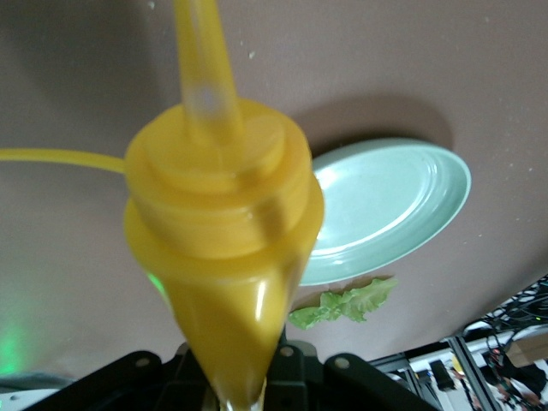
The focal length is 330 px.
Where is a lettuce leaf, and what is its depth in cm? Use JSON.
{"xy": [342, 305], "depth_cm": 49.6}
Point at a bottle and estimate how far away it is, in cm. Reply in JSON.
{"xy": [224, 258], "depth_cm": 6.9}
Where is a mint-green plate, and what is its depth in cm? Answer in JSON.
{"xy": [389, 211], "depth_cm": 31.4}
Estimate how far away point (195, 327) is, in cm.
7.8
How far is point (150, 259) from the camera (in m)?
0.067
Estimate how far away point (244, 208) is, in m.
0.065
